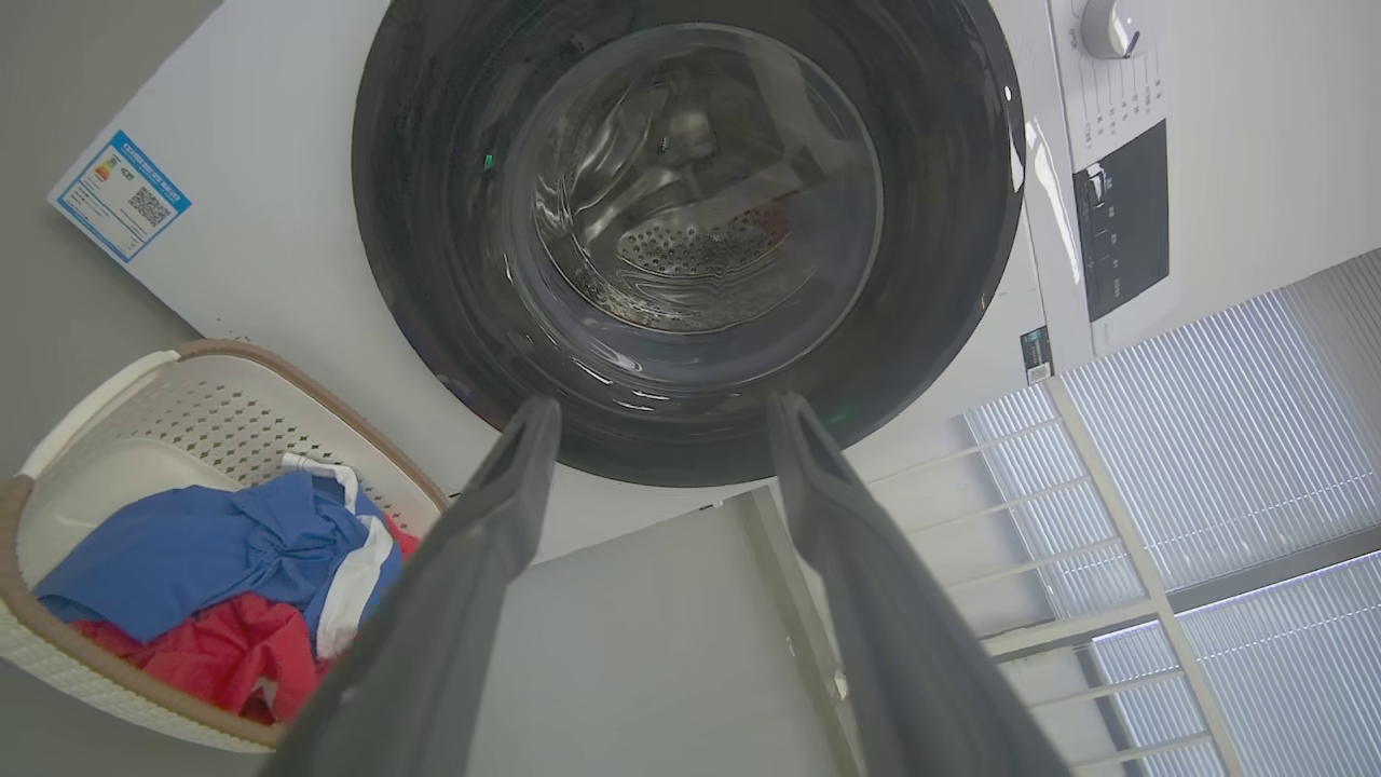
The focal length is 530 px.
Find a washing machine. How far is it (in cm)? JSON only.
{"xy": [650, 208], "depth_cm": 46.1}
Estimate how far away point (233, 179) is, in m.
0.405
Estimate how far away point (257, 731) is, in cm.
31.9
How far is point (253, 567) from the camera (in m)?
0.396
